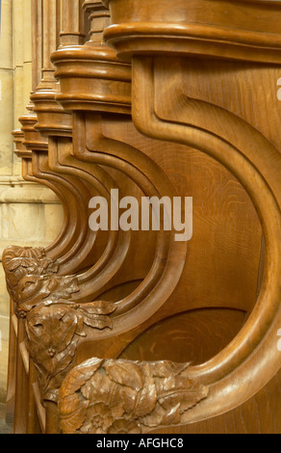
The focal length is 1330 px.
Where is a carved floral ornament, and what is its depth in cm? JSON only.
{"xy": [126, 397], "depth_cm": 177.9}
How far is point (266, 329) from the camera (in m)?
1.842
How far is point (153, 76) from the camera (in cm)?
180.1
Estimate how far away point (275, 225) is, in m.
1.847
